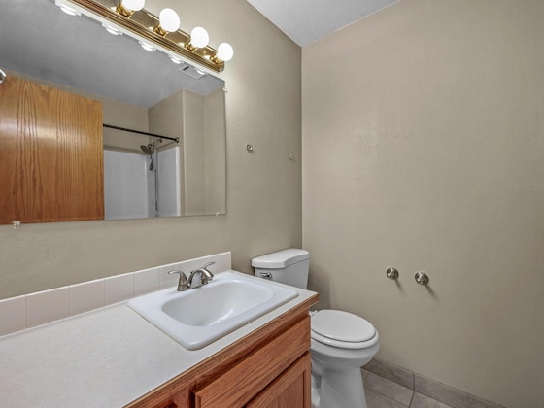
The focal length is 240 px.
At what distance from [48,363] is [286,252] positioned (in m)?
1.27

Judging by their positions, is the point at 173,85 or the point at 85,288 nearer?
the point at 85,288

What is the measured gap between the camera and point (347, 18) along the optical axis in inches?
64.8

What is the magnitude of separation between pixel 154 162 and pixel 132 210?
0.74ft

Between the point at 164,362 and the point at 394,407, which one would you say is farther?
the point at 394,407

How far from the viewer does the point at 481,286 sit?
4.37ft

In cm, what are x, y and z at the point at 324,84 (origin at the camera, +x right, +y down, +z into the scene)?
(39, -90, 182)

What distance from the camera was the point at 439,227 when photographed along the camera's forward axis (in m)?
1.43

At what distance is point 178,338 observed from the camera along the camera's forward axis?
2.13ft

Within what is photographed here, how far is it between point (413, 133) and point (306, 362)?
4.52 ft

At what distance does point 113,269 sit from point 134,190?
319mm

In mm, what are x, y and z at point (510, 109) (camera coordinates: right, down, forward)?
(1185, -473, 1253)

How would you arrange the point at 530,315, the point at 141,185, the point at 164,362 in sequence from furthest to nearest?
the point at 530,315, the point at 141,185, the point at 164,362

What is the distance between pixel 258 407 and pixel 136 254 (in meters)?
0.71

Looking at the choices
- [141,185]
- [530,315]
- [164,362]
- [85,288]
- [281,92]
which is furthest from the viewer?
[281,92]

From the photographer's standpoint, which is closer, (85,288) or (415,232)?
(85,288)

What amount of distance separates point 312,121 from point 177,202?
1.25 m

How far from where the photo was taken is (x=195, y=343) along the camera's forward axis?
0.62 metres

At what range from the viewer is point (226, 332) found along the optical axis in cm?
68

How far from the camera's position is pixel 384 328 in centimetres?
161

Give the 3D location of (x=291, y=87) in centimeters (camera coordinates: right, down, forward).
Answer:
(15, -88, 184)

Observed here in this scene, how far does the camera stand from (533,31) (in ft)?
3.93

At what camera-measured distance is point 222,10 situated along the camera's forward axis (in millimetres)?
1326
